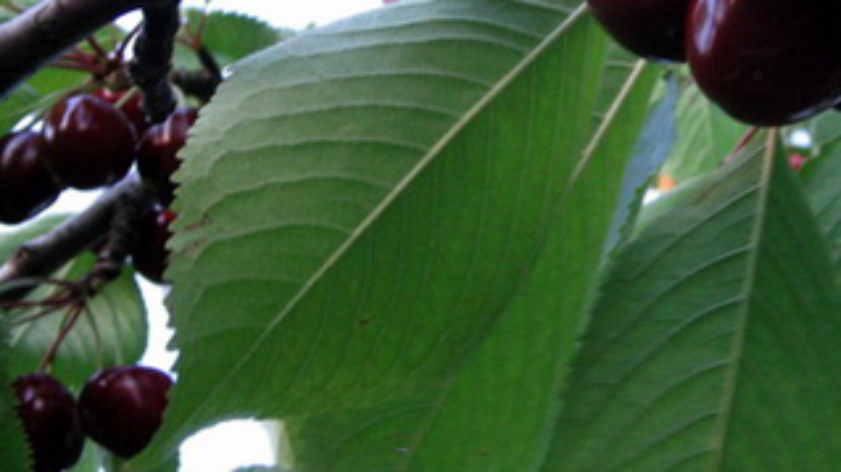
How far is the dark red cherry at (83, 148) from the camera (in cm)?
32.8
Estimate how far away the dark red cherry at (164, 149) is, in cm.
33.1
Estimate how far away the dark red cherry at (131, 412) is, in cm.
33.7
